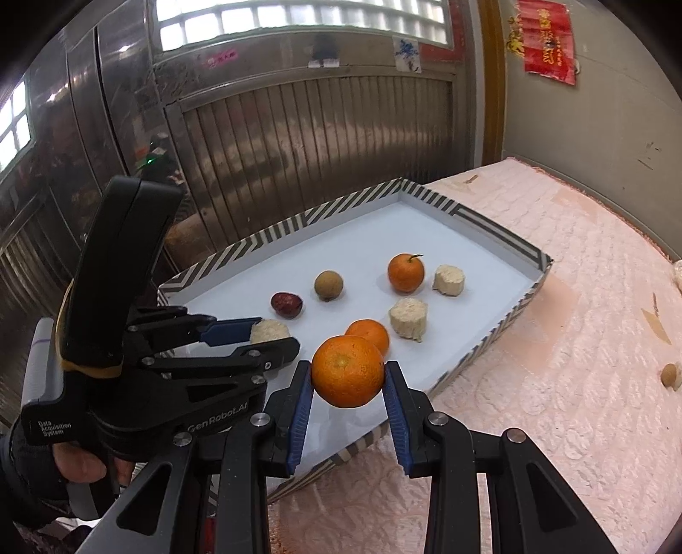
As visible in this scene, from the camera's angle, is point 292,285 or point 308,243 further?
point 308,243

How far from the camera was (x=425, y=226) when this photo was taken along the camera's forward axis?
293 mm

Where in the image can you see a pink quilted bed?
[576,341]

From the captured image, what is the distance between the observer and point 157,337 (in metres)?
0.133

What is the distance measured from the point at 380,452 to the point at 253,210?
390 mm

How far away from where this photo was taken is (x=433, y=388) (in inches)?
5.23

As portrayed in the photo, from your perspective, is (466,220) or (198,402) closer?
(198,402)

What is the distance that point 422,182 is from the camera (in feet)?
1.941

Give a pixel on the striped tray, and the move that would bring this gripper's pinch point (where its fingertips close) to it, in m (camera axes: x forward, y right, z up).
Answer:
[500,325], offset (0.022, 0.104, 0.021)

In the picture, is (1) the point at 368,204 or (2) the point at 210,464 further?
(1) the point at 368,204

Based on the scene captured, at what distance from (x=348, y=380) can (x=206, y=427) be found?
6.4 cm

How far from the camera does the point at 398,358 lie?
0.605 feet

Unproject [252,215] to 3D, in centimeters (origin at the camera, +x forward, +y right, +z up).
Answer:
(40.1, -14.8, 14.5)

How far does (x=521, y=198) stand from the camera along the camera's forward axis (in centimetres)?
34.2

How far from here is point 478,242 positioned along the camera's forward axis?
0.852 ft

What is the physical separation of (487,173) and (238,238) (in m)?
0.490

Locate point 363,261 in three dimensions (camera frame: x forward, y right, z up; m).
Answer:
(0.261, 0.022, 0.041)

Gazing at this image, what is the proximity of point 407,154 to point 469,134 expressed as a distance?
271 mm

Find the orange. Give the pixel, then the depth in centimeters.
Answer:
(348, 371), 10.6 centimeters

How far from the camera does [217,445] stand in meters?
0.067
